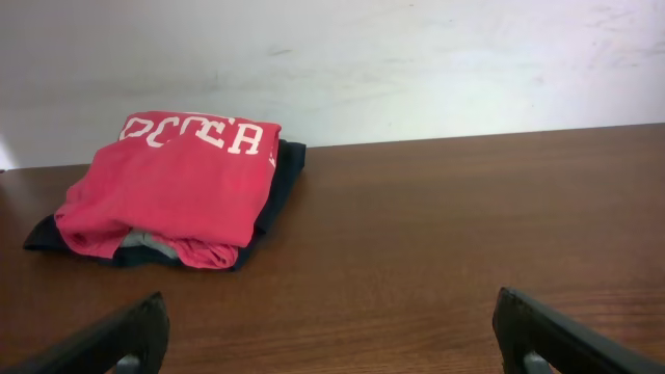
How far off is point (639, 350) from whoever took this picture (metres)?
Measured from the camera, point (639, 350) is 0.258 m away.
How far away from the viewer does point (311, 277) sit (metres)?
Along the camera's viewing axis, point (311, 277) is 0.343 m out.
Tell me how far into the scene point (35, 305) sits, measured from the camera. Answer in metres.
From the viewpoint of this photo, point (35, 305) is 0.328 m away.
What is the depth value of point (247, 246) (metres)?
Point (247, 246) is at a depth of 0.372 m.
